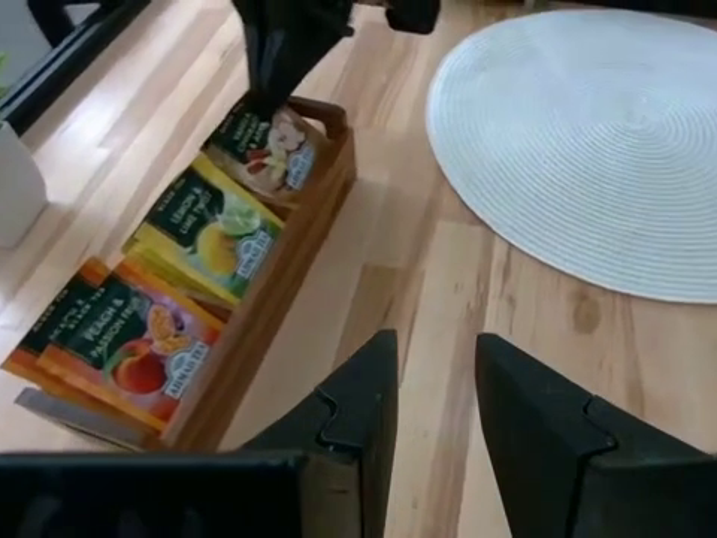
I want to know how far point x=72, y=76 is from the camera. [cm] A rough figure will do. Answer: Approximately 47 centimetres.
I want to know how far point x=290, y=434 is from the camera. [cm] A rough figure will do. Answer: Approximately 6 centimetres.
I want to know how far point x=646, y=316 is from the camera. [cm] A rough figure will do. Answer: Approximately 30 centimetres.
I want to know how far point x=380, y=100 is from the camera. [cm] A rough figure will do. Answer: Approximately 44 centimetres.
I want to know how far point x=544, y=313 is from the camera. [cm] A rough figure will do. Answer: Approximately 31 centimetres.
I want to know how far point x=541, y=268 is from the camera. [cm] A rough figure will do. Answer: Approximately 33 centimetres.
